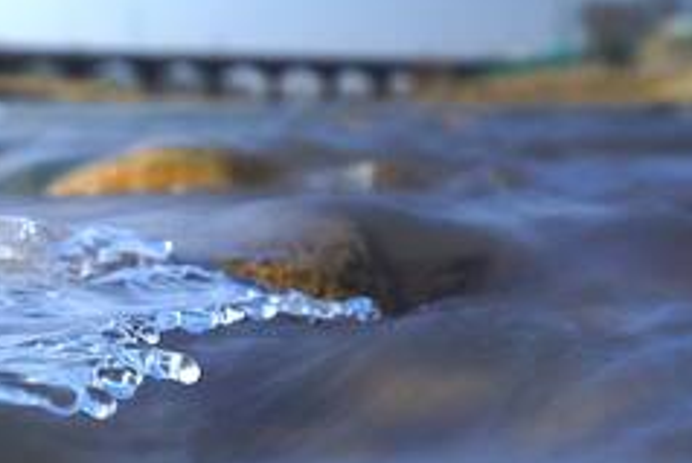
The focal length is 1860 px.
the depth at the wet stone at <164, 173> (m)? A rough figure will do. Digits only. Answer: 2.0
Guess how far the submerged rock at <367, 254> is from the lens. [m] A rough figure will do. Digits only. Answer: 1.5
